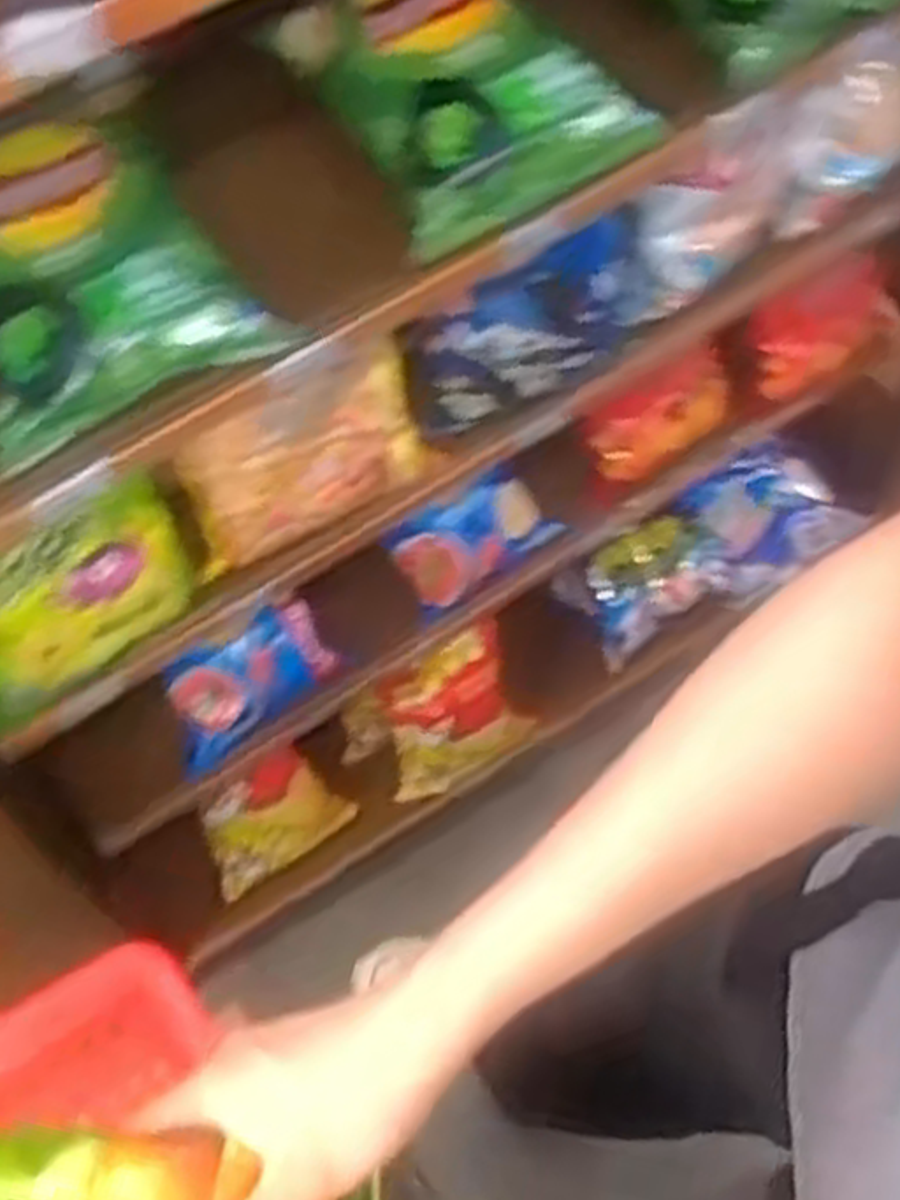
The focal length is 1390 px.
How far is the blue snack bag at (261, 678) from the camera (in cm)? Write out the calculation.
Edges: (182, 749), (338, 657)
Real size: about 15.6 cm
Apparent size = sqrt((338 - 182)^2 + (749 - 657)^2) = 181 px
Depth = focal length * real size / apparent size = 1390 * 15.6 / 181 = 119.8 cm
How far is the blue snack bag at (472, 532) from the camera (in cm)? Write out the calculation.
Edges: (406, 582), (531, 493)
Real size: about 13.9 cm
Apparent size = sqrt((531 - 406)^2 + (582 - 493)^2) = 153 px
Depth = focal length * real size / apparent size = 1390 * 13.9 / 153 = 126.3 cm
